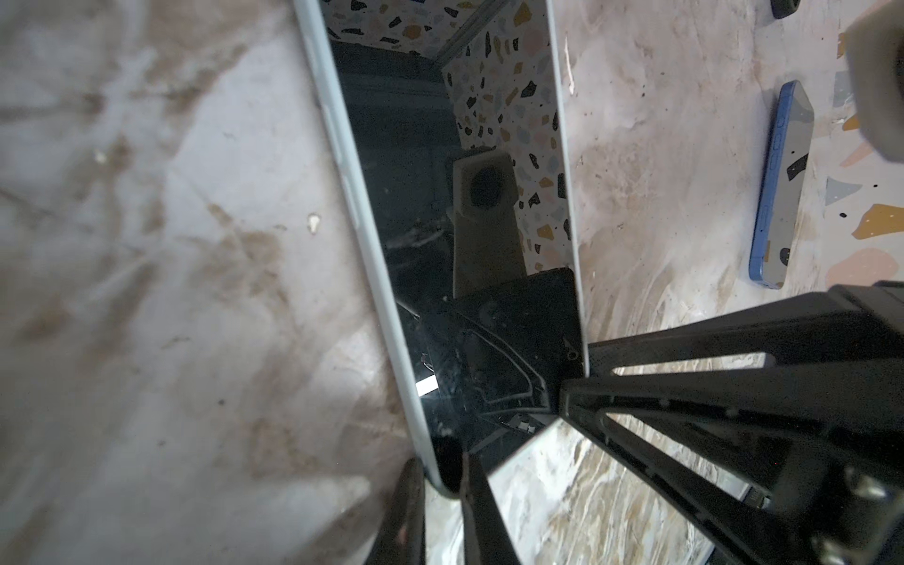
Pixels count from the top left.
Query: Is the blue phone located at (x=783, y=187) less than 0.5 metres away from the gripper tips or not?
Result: Yes.
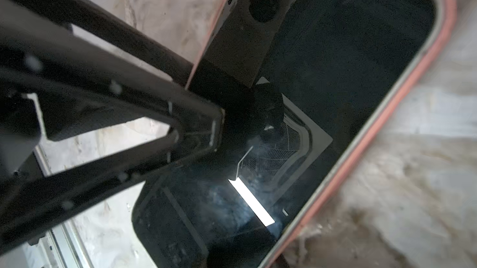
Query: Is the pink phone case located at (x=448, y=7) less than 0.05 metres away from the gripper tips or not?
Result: No.
